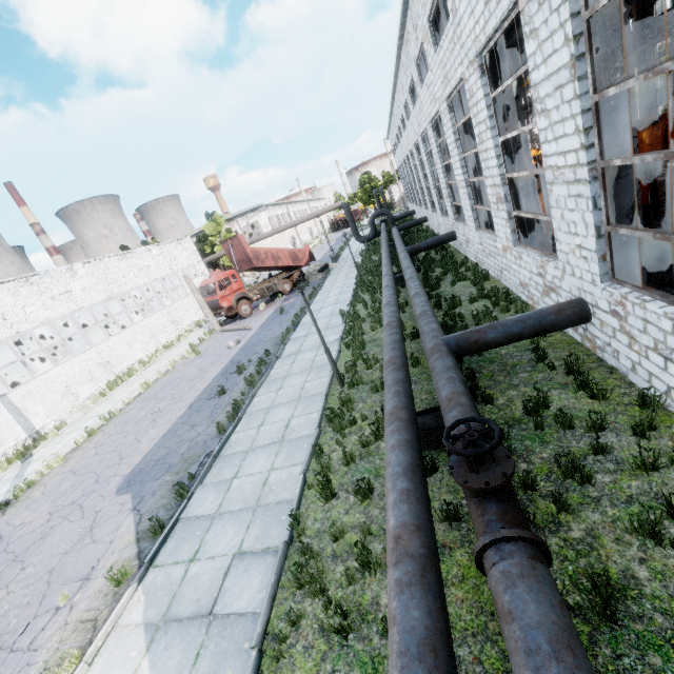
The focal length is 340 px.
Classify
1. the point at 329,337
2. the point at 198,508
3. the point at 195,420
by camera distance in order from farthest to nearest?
the point at 329,337 → the point at 195,420 → the point at 198,508

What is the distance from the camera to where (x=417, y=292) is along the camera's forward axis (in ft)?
38.1

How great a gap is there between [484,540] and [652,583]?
2035mm

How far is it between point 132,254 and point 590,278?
99.9ft

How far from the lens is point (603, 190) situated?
18.5 ft

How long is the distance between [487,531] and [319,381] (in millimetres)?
7961

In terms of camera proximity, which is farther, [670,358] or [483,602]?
[670,358]

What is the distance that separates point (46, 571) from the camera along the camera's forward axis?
7672 millimetres

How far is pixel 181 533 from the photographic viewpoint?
7.14m

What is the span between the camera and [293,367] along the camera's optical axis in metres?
13.3

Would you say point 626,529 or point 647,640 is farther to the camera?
point 626,529

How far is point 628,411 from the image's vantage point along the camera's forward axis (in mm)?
5734

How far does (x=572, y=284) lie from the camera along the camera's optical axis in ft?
24.3

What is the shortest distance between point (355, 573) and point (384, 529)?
2.63 ft

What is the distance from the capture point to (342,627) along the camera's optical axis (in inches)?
165

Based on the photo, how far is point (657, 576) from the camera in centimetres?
370

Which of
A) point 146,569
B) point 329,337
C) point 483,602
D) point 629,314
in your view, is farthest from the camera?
point 329,337

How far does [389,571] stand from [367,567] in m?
1.62

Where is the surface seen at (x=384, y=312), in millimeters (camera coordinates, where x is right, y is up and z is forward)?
(1584, 818, 11141)

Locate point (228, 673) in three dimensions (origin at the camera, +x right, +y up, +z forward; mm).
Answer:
(-1430, -4415, 4422)

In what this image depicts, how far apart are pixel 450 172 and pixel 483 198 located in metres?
4.73

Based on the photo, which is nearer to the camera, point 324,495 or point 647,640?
point 647,640

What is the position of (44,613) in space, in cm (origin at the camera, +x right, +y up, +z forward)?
(-568, -537, 655)
